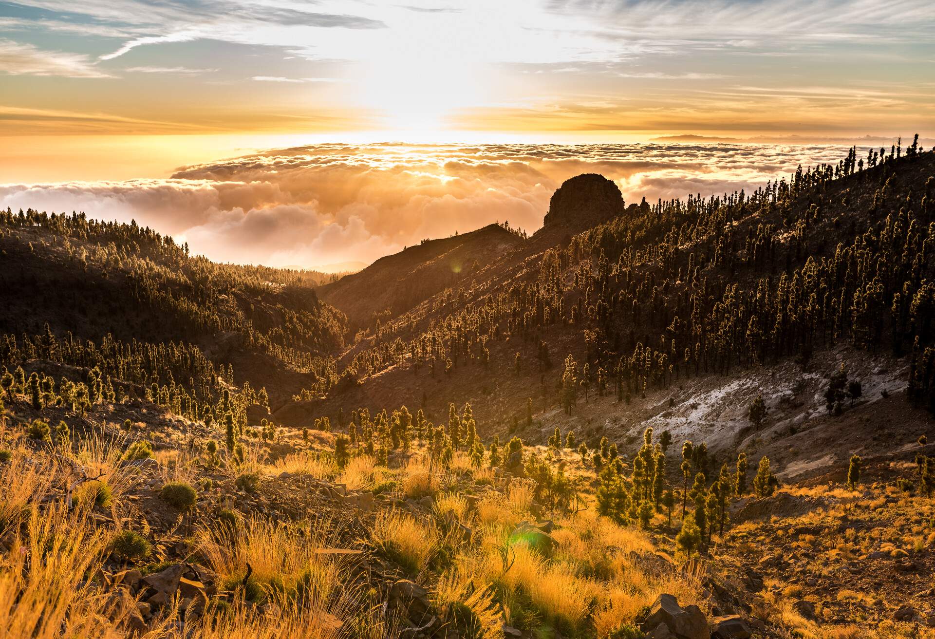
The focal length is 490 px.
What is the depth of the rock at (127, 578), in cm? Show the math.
Edge pixels: (113, 574), (141, 581)
True size ≈ 33.7 cm
Apparent size = √((141 - 113)² + (581 - 574)²) = 29 px
Depth = focal length × true size / apparent size = 490 × 33.7 / 29 = 569.4 cm
